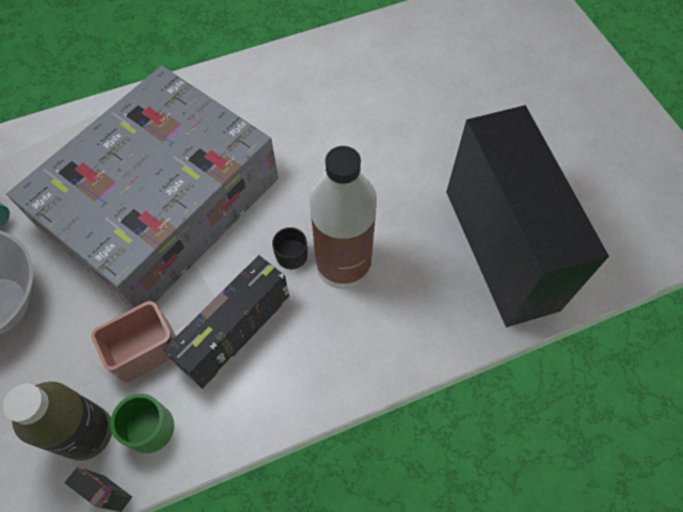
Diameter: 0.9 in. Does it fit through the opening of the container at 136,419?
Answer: yes
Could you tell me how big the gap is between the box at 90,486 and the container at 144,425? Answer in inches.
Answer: 1.3 in
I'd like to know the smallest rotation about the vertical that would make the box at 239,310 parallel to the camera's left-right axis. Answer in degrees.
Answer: 50 degrees
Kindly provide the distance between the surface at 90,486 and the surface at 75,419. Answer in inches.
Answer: 2.3 in
